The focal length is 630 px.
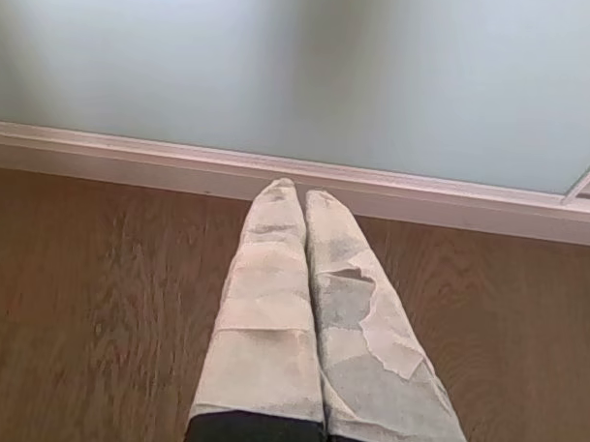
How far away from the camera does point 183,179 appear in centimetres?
86.0

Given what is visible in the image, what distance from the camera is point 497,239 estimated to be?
0.934 m

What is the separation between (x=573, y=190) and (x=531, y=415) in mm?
295

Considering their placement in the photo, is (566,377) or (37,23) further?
(566,377)

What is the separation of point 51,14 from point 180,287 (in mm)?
366

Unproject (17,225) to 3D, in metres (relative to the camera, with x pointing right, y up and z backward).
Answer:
(-0.377, -0.007, -0.818)

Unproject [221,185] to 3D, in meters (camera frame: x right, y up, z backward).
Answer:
(-0.105, 0.049, -0.869)

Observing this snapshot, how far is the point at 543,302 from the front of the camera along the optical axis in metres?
0.892

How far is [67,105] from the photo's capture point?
0.759 metres

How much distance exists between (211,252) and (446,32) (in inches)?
16.02

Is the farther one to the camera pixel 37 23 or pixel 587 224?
pixel 587 224

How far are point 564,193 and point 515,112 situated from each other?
19.1 cm

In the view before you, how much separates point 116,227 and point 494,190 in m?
0.511

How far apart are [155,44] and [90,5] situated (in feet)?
0.253

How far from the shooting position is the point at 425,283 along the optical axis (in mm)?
877

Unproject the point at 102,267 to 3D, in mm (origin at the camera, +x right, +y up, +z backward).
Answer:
(-257, -62, -808)

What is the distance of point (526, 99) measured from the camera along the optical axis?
70.2 centimetres

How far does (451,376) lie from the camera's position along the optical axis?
0.818 meters

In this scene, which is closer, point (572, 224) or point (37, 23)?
point (37, 23)

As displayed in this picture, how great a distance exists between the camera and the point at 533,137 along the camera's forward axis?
75.8 centimetres

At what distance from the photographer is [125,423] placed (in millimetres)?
714
